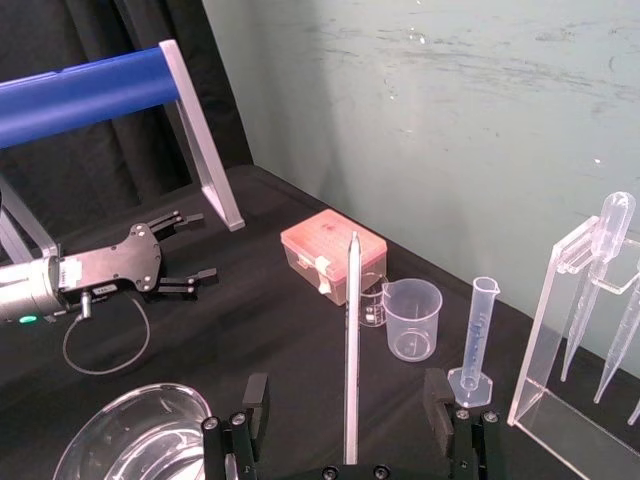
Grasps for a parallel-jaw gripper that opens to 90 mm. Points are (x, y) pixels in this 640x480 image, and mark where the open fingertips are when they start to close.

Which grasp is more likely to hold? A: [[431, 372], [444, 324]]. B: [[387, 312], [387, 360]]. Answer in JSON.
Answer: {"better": "B", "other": "blocked"}

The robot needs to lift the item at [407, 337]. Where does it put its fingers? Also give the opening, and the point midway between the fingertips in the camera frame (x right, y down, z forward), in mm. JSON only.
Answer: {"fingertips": [[397, 362], [415, 317]], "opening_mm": 58, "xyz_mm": [78, 87, 373]}

